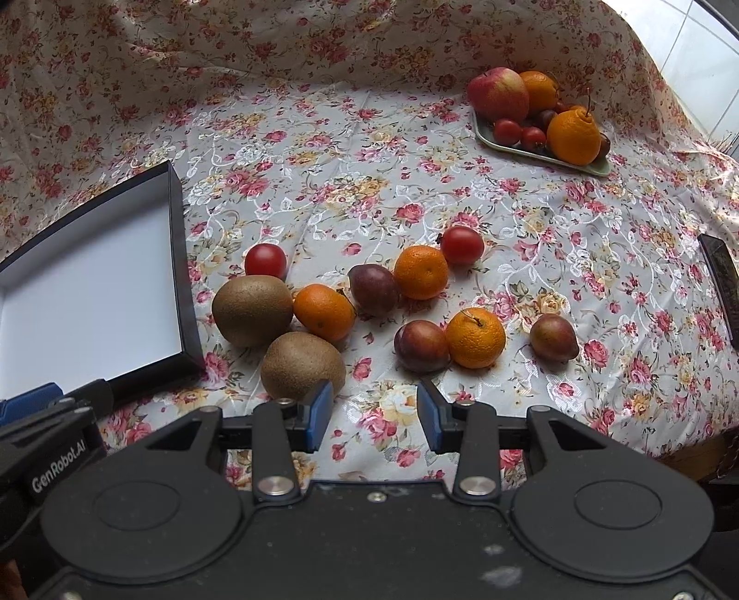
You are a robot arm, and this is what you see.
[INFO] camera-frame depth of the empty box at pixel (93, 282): 255 millimetres
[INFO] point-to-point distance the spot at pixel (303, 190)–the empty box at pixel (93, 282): 235 millimetres
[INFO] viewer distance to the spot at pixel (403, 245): 282 millimetres
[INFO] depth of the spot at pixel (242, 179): 316 millimetres
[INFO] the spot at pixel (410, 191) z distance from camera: 309 millimetres
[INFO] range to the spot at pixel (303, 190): 309 millimetres
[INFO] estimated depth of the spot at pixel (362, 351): 242 millimetres
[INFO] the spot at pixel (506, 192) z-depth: 315 millimetres
